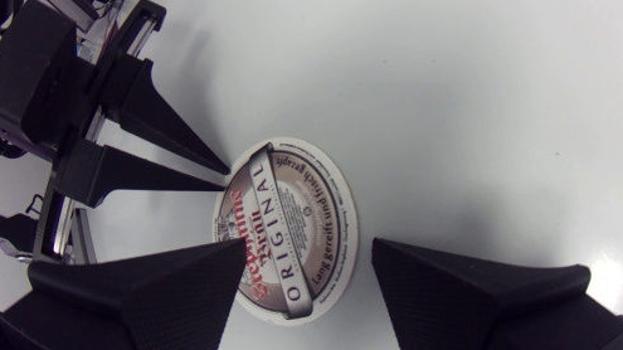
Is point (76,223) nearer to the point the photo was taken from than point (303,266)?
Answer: No.
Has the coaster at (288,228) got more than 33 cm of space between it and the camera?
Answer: No.
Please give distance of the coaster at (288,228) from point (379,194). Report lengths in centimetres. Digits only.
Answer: 5.1
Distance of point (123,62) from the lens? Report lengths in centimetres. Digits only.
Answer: 11.8
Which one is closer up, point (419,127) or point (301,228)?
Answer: point (419,127)
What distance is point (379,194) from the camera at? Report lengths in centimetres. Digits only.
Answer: 11.7
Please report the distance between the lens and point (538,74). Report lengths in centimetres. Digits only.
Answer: 8.2
